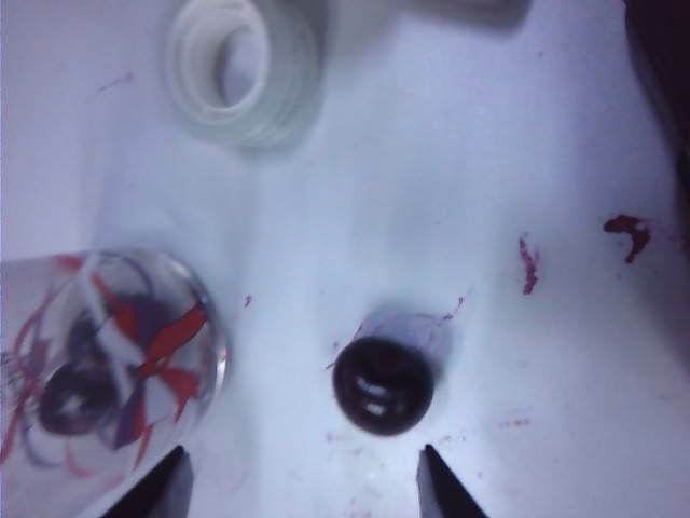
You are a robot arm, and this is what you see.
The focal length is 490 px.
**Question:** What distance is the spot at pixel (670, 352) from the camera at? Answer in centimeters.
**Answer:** about 11.9 centimeters

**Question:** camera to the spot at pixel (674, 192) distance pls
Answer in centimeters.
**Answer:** about 11.4 centimeters

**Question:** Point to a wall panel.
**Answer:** I can't find the wall panel in this picture.

